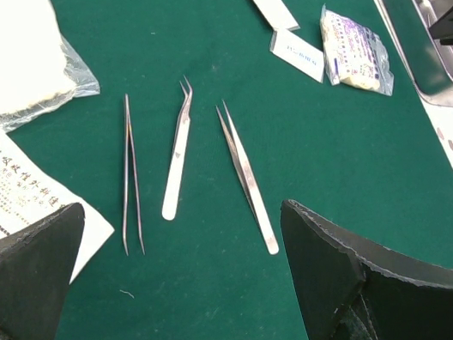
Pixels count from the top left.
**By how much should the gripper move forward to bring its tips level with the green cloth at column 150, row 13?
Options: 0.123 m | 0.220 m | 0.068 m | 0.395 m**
0.220 m

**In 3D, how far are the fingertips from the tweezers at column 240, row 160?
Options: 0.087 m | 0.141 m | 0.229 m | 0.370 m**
0.141 m

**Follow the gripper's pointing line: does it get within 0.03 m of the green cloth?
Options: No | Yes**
No

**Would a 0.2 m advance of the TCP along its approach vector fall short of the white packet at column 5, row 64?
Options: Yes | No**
No

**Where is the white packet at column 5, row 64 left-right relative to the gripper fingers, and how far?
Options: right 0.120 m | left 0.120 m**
left 0.120 m

